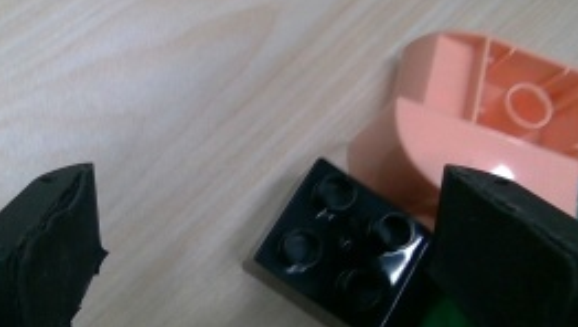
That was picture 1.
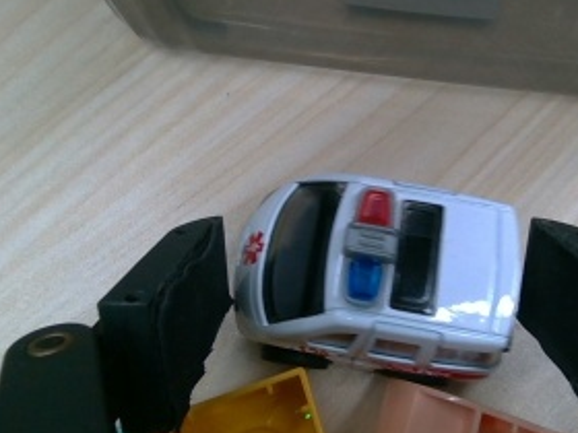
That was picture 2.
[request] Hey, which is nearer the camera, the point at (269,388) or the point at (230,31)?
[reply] The point at (269,388) is closer.
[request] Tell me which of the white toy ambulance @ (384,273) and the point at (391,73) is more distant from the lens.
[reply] The point at (391,73) sits farther back.
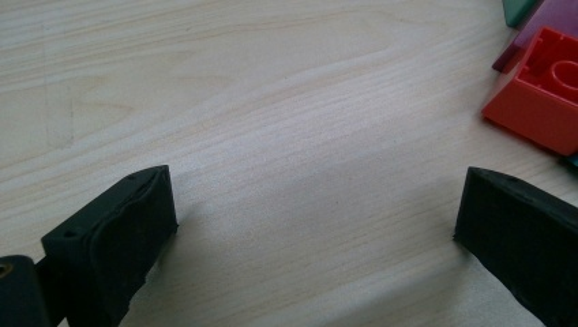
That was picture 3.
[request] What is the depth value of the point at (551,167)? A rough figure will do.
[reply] About 11 centimetres.
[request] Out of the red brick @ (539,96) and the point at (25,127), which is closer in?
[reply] The nearer one is the red brick @ (539,96).
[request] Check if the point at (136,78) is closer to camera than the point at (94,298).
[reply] no
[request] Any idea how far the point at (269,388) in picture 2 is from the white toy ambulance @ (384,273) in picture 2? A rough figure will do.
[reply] The distance is about 3 centimetres.
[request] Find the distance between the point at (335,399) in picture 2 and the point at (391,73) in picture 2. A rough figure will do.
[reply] ~10 centimetres
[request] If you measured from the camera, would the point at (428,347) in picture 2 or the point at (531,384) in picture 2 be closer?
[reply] It's the point at (428,347) in picture 2.
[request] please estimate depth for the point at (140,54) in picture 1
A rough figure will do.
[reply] About 14 centimetres from the camera.
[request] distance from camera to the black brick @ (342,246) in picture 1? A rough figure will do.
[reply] The black brick @ (342,246) in picture 1 sits about 12 centimetres away.
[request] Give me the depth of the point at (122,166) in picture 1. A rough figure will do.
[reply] Roughly 13 centimetres from the viewpoint.
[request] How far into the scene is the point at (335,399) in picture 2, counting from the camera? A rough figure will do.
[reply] 11 centimetres, roughly.
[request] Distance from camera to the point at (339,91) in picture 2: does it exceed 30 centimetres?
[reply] no
